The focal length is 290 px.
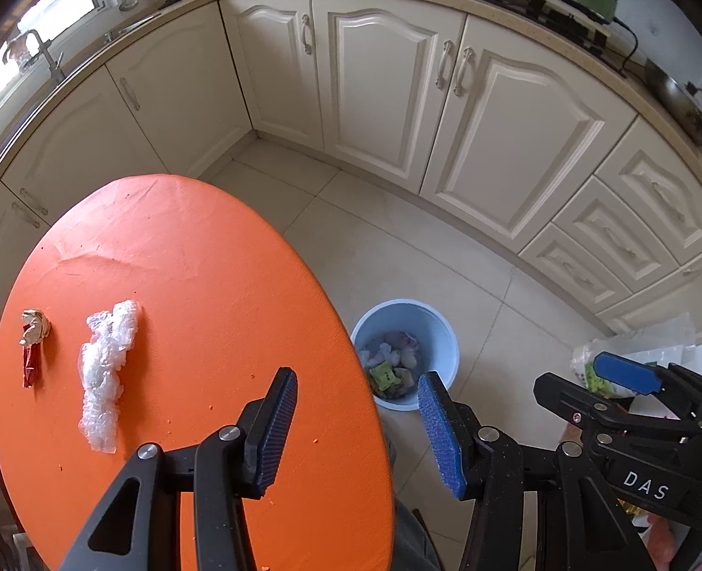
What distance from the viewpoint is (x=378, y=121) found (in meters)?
0.775

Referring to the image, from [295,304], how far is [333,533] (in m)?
0.143

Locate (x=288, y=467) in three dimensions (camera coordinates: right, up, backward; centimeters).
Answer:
(-3.6, -10.2, -14.0)

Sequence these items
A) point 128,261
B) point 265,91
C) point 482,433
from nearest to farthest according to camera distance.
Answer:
point 482,433, point 128,261, point 265,91

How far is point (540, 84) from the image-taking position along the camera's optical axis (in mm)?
398

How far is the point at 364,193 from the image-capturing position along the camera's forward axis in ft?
3.472

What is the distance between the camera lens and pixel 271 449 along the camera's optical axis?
0.077 metres

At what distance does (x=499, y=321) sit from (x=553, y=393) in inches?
33.69

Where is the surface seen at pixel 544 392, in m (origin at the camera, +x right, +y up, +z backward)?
(0.102, -0.055, -0.121)

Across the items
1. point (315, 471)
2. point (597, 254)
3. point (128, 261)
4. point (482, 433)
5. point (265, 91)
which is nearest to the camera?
point (482, 433)

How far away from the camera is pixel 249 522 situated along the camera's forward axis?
12.4cm

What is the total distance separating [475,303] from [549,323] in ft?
1.036

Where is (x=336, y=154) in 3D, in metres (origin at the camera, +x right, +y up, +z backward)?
(-0.056, 0.485, -1.007)

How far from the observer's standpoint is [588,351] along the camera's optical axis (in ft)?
2.494

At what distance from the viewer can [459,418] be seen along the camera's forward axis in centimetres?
8.3

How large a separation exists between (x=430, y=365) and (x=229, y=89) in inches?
46.82

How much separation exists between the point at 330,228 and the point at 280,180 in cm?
31.6

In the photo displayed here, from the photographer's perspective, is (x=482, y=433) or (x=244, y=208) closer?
(x=482, y=433)

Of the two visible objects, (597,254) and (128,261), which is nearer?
(128,261)

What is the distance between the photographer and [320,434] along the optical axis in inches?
5.82

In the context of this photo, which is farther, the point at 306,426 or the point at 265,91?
the point at 265,91

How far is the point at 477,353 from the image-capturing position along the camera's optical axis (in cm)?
83.8

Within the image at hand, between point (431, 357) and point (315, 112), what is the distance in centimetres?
86.3
